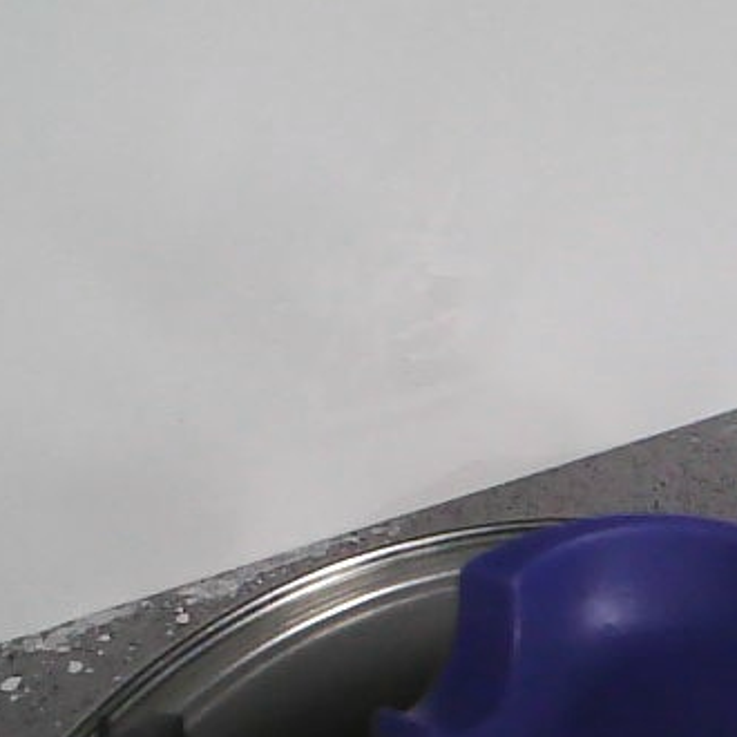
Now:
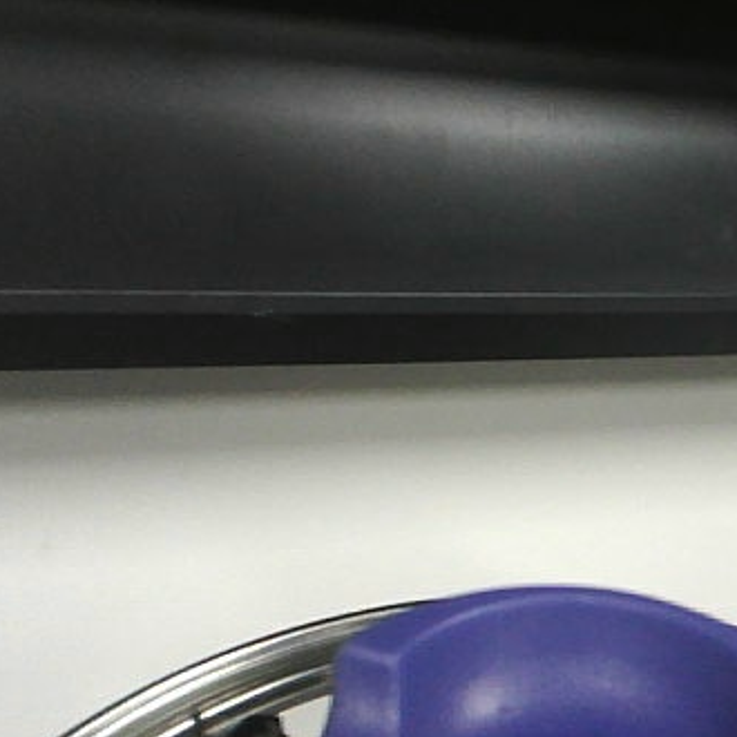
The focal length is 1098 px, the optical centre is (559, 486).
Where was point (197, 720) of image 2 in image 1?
moved
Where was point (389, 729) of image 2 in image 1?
moved
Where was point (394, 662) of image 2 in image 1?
moved
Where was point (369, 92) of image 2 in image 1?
out of view
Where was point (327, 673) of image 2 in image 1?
moved
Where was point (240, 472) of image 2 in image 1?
out of view
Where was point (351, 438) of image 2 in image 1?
out of view
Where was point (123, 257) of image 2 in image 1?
out of view
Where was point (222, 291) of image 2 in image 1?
out of view
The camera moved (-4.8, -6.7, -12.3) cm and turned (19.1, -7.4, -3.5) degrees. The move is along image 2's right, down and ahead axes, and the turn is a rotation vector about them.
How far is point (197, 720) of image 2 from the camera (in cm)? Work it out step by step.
Same point in image 1: it moved, so can't triangulate
Estimated depth ≈ 16.6 cm
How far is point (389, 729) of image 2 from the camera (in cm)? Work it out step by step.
Same point in image 1: it moved, so can't triangulate
Estimated depth ≈ 10.5 cm
